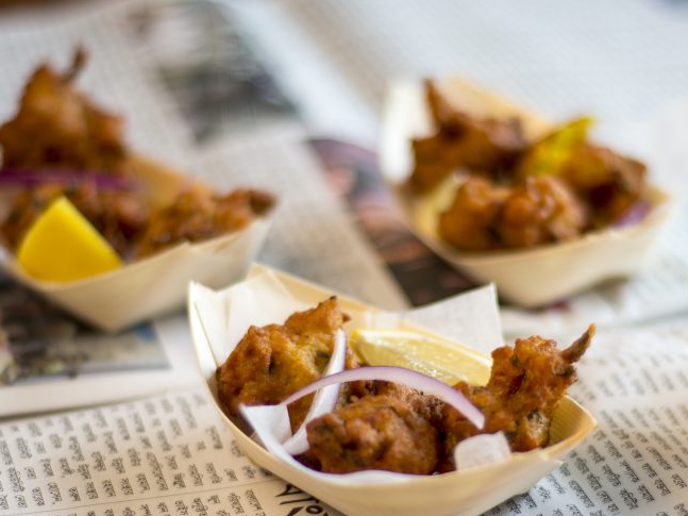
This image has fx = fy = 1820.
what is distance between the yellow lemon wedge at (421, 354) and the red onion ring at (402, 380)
1.2 inches.

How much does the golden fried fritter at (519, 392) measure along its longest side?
2.3 inches.

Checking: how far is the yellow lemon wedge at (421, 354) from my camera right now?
23.1 inches.

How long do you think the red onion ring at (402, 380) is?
2.4 inches.

